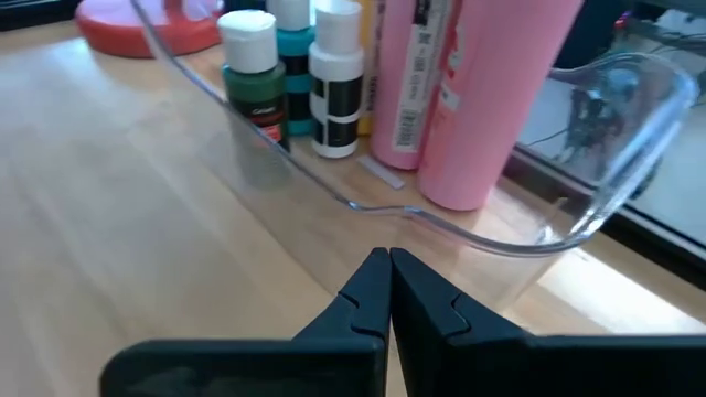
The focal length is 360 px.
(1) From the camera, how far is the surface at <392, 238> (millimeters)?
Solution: 216 millimeters
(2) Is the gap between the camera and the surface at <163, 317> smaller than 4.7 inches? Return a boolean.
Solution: false
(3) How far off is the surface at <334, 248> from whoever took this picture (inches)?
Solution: 8.2 inches
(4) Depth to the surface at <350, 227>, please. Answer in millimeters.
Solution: 220 millimeters
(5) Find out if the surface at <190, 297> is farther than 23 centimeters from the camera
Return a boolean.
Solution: false
